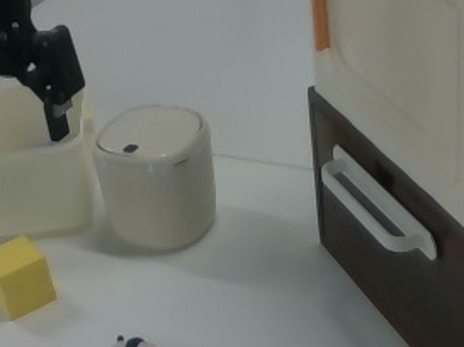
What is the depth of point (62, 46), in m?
0.88
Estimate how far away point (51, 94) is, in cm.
89.6
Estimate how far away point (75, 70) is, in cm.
89.2
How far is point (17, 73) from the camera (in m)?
0.89
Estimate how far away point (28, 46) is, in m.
0.88
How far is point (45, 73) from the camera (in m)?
0.91
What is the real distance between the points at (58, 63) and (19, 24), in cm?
4.7
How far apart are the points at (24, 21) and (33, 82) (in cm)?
5.2
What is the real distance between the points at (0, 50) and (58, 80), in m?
0.06
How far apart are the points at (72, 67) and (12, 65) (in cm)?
5.1
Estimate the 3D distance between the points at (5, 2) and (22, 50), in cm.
4.5
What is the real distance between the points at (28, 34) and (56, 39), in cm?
3.0
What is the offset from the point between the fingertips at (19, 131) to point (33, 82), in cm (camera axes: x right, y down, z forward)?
2.2, -3.8, -6.0
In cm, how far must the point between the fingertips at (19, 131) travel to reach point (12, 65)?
8.2
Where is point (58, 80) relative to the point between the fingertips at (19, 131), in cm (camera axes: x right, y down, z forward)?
4.6, -3.8, -7.0
